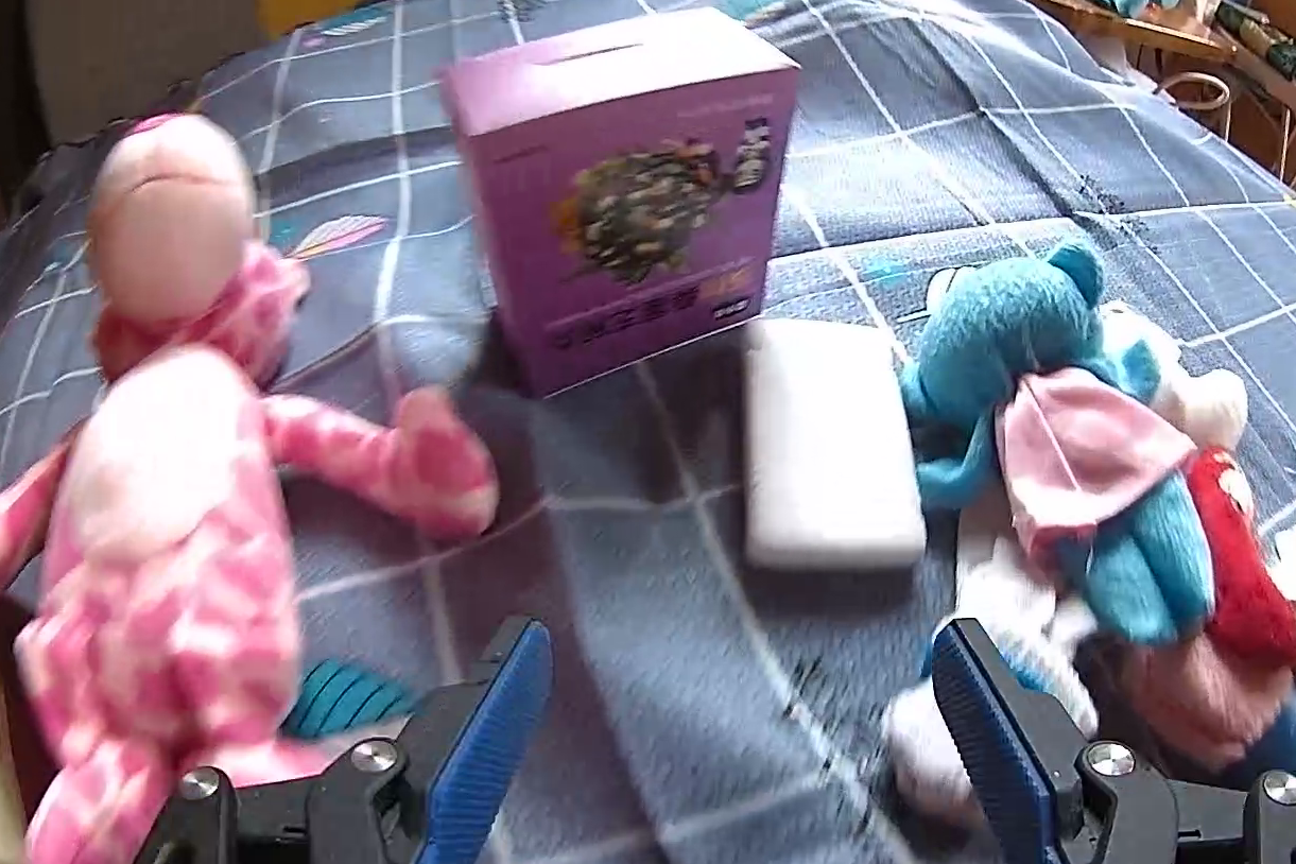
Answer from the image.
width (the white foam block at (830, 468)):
0.057 m.
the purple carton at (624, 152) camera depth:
0.171 m.
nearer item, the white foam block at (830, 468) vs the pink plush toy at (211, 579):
The pink plush toy.
